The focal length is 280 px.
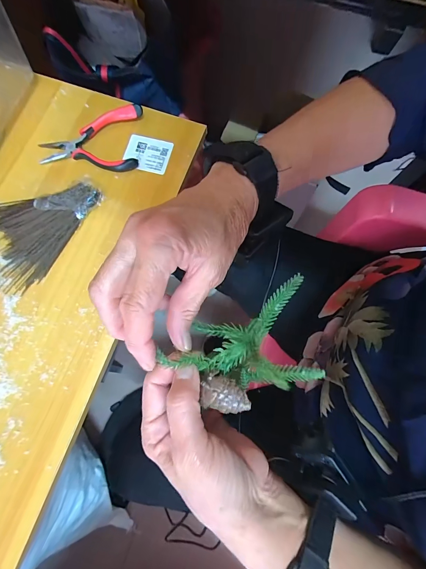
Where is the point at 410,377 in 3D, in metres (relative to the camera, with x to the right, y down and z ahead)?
(0.149, 0.070, 0.212)

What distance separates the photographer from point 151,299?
0.515ft

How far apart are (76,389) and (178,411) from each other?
0.19 m

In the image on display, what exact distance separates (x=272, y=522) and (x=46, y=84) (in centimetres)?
54.5

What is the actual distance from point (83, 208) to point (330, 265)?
1.137 ft

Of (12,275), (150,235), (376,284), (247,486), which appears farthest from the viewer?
(12,275)

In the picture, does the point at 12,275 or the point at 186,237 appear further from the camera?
the point at 12,275

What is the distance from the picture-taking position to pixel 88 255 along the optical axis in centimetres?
33.9

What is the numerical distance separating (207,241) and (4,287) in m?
0.29

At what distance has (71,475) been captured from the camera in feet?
1.89

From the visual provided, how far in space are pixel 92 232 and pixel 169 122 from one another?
0.18 m

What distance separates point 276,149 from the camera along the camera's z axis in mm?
202

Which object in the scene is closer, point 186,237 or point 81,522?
point 186,237

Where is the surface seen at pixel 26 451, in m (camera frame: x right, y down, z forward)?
(-0.193, 0.172, 0.292)

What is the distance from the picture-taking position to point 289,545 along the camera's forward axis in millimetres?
178

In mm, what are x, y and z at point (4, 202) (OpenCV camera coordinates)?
(-259, -102, 350)

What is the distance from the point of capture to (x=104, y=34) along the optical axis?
578 millimetres

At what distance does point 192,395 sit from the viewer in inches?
6.87

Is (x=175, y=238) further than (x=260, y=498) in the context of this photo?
No

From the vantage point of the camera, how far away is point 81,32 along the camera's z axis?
569mm

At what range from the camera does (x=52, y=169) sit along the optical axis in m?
0.36

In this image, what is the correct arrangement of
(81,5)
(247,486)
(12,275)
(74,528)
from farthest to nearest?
1. (74,528)
2. (81,5)
3. (12,275)
4. (247,486)

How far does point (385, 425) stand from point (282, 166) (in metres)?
0.22
